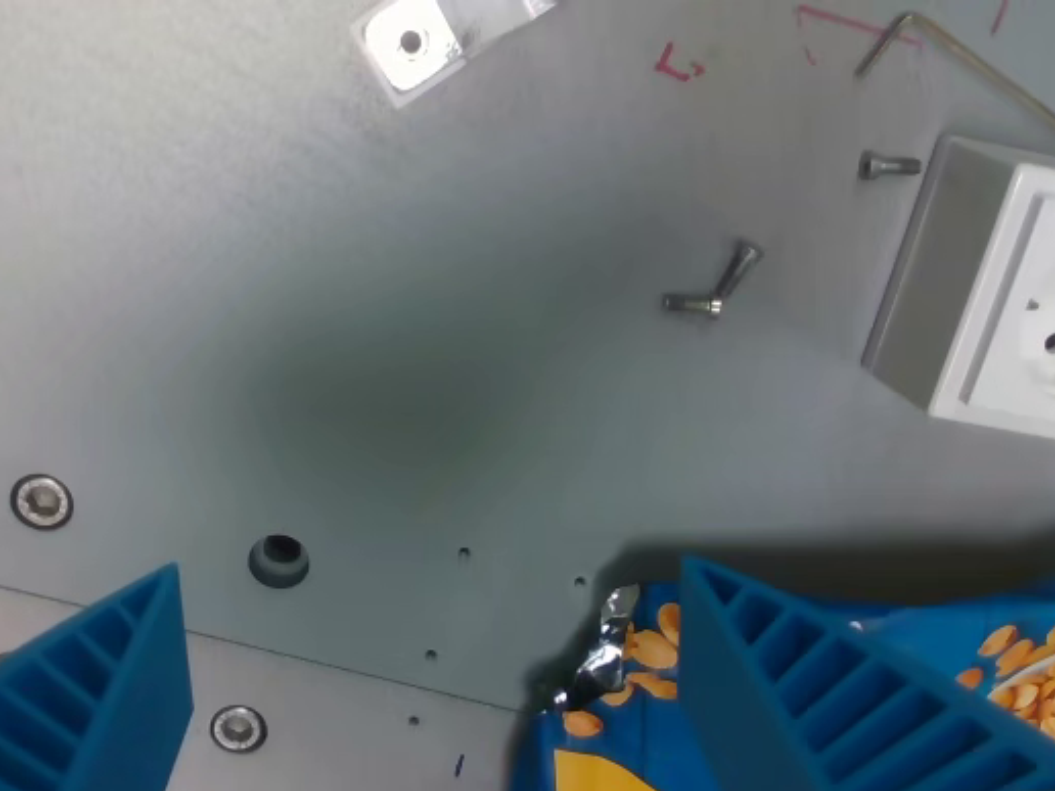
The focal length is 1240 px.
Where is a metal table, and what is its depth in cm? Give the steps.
Pixel: (375, 307)
Endpoints: (415, 103), (415, 683)
Size in the image = 683 - 103 = 580 px
Real size ≈ 17.3 cm
Distance = focal length · real size / size in the image = 1240 · 17.3 / 580 = 37.0 cm
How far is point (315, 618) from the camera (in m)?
0.38
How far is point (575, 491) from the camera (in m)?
0.36
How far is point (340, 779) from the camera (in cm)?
40.6
